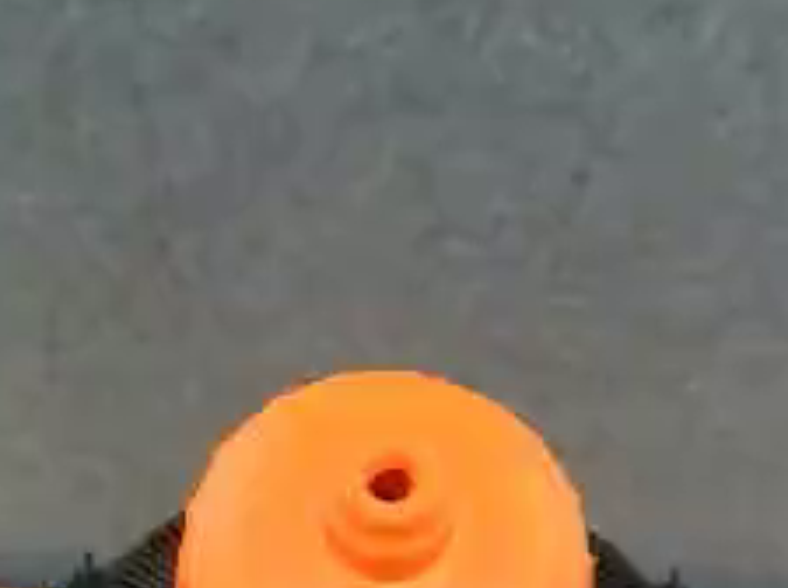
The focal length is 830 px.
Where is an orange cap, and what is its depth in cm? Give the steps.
Position in the image: (383, 565)
Endpoints: (176, 581), (590, 581)
Span in the image = 590 − 176 = 414 px
True span ≈ 6.6 cm
Distance from the camera = focal length × true span ÷ span in the image = 830 × 6.6 ÷ 414 = 13.2 cm
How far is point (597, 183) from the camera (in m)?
0.42
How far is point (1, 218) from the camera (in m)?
0.44
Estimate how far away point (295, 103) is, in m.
0.40
